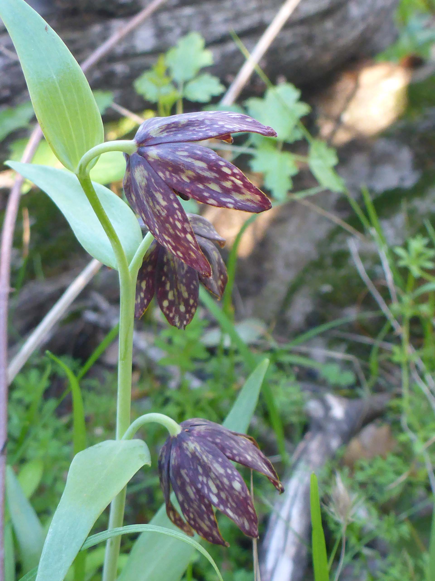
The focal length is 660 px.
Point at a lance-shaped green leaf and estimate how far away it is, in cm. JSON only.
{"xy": [85, 212], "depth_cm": 17.5}
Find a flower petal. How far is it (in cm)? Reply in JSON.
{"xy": [197, 127], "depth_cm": 14.4}
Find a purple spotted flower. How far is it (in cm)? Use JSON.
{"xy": [187, 177], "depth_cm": 14.2}
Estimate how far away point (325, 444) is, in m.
0.286
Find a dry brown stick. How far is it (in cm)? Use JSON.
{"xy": [51, 319], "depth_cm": 24.4}
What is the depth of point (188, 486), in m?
0.162
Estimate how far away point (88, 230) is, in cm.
17.1
